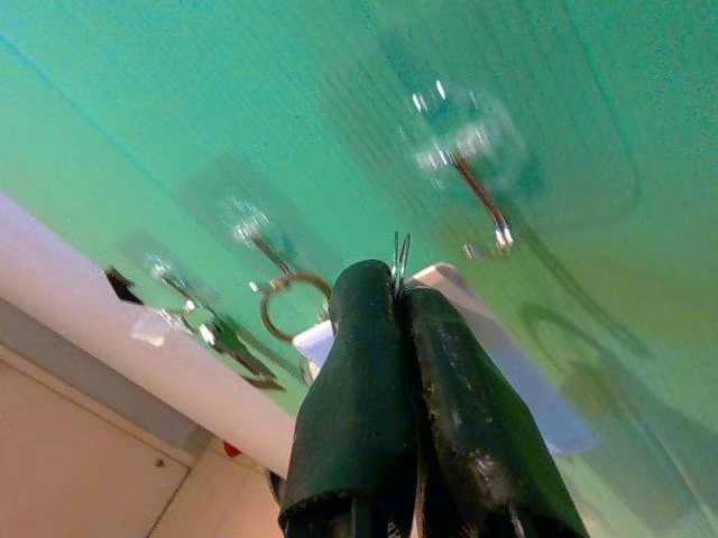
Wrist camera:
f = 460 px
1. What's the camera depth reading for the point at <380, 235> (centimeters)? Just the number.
13.4
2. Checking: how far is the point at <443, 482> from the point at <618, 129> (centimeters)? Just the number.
6.7
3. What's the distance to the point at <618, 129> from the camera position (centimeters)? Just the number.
8.2
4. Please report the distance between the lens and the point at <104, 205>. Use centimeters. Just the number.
21.3
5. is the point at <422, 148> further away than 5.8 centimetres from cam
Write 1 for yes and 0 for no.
1
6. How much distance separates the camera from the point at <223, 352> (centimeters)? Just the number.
25.3
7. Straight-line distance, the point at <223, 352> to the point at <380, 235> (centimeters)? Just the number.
15.5
